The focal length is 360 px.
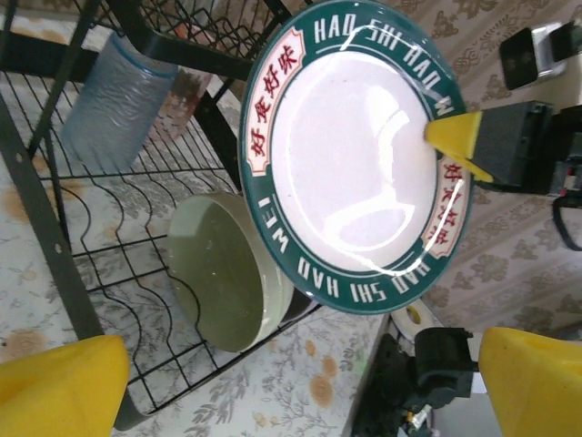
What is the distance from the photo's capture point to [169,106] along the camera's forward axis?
452 mm

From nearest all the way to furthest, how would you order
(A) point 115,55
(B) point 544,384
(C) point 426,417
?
(B) point 544,384, (A) point 115,55, (C) point 426,417

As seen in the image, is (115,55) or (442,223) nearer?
(442,223)

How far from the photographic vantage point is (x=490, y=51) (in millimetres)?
590

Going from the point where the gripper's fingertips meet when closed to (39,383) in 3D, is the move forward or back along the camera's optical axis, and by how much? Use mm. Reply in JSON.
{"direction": "back", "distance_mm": 25}

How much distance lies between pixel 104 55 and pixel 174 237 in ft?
0.613

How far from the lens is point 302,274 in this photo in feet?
0.652

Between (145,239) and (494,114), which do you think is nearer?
(494,114)

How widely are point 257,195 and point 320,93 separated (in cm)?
8.7

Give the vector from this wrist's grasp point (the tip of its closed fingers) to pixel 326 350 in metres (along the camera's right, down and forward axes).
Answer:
(0.046, 0.156, 0.418)

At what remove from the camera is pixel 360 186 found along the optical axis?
251 mm

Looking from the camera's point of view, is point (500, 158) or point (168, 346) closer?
point (500, 158)

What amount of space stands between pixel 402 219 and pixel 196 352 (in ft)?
0.860

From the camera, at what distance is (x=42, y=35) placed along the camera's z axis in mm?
487

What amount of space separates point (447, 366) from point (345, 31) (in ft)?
1.332

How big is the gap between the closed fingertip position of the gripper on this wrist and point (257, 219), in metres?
0.095

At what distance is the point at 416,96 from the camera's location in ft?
0.868

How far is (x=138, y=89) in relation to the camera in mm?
340

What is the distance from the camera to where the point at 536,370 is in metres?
0.070

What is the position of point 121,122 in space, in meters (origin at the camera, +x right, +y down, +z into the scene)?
(-0.178, -0.099, 0.362)

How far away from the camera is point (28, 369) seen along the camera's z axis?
7.4cm

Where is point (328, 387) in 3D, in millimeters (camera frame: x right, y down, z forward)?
(47, 227, 476)

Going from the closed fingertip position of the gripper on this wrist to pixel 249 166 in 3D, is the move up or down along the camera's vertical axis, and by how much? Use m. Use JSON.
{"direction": "up", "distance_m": 0.061}

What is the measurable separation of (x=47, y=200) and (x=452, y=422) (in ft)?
2.205

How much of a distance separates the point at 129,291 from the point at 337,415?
12.04 inches

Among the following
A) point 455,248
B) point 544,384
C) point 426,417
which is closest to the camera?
point 544,384

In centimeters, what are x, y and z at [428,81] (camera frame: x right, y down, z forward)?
(10.0, -10.2, 26.2)
